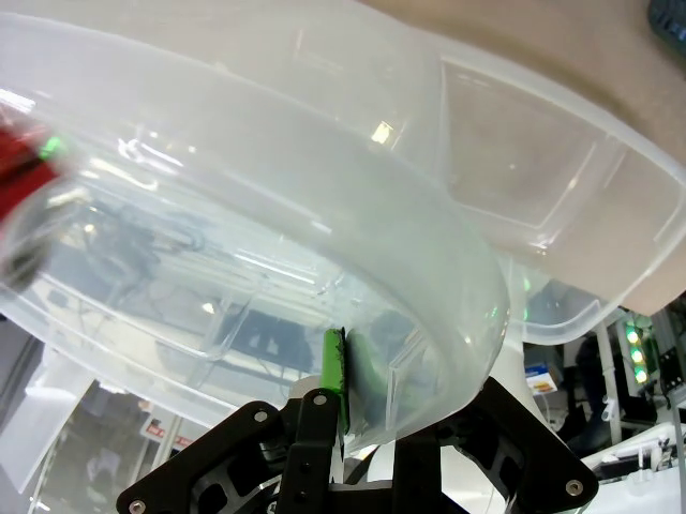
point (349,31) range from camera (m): 0.25
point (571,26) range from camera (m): 0.21
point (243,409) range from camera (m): 0.11
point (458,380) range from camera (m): 0.09
